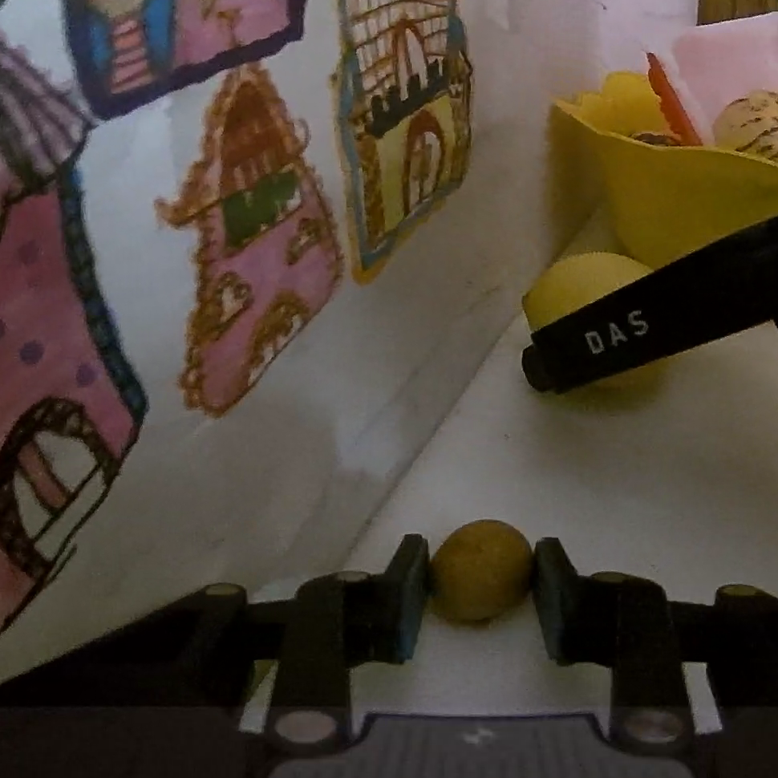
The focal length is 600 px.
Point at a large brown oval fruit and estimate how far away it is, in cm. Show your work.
Pixel: (481, 572)
Edges: (477, 521), (487, 619)
Apparent span = sqrt((487 - 477)**2 + (619 - 521)**2) = 99 px
Real span ~ 2.4 cm
Distance = focal length * real span / apparent span = 600 * 2.4 / 99 = 14.5 cm
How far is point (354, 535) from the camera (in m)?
0.178
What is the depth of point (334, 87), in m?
0.106
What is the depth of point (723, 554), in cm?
17.6
